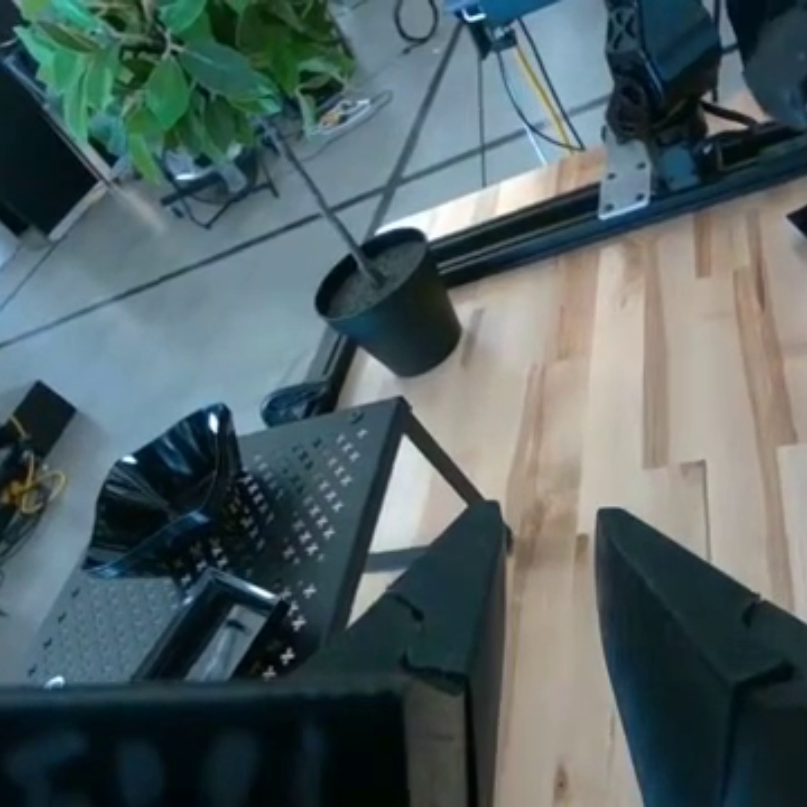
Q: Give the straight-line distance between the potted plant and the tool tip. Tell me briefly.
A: Around 16.3 inches to the potted plant.
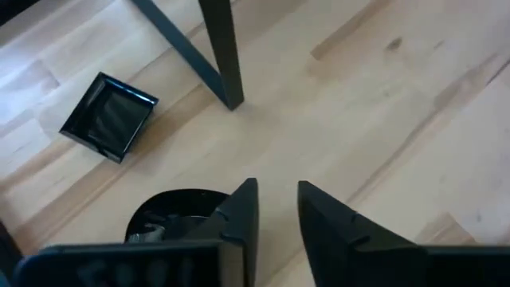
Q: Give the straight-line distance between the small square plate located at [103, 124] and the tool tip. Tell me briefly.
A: Around 7.4 inches to the small square plate.
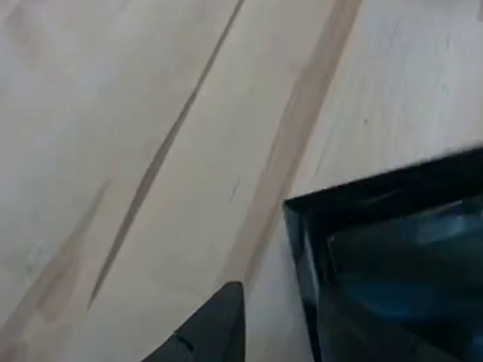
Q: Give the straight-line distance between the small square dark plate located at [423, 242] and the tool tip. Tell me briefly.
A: Around 1.8 inches to the small square dark plate.
